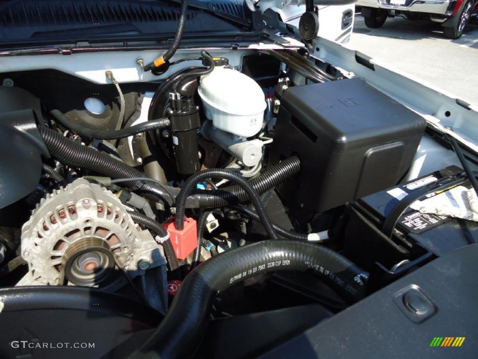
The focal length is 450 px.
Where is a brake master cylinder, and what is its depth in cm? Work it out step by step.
Position in the image: (233, 111)
Edges: (217, 58), (248, 165)
Span in pixels = √((248 − 217)² + (165 − 58)²) = 111 px
True span ≈ 20.7 cm
Distance from the camera = focal length × true span ÷ span in pixels = 450 × 20.7 ÷ 111 = 83.9 cm
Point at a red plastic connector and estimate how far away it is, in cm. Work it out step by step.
Position in the image: (183, 237)
Edges: (184, 217), (186, 258)
Span in pixels = √((186 − 184)² + (258 − 217)²) = 41 px
True span ≈ 7.2 cm
Distance from the camera = focal length × true span ÷ span in pixels = 450 × 7.2 ÷ 41 = 79.0 cm
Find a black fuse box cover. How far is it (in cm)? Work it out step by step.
Position in the image: (342, 143)
Edges: (269, 163), (419, 116)
Span in pixels = √((419 − 269)² + (163 − 116)²) = 157 px
True span ≈ 27.2 cm
Distance from the camera = focal length × true span ÷ span in pixels = 450 × 27.2 ÷ 157 = 78.0 cm
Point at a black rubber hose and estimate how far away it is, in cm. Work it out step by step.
Position in the image: (110, 133)
Edges: (56, 121), (168, 125)
Span in pixels = √((168 − 56)² + (125 − 121)²) = 112 px
True span ≈ 20.7 cm
Distance from the camera = focal length × true span ÷ span in pixels = 450 × 20.7 ÷ 112 = 83.2 cm
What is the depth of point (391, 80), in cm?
95.0
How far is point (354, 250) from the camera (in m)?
0.685
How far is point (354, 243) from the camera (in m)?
0.683
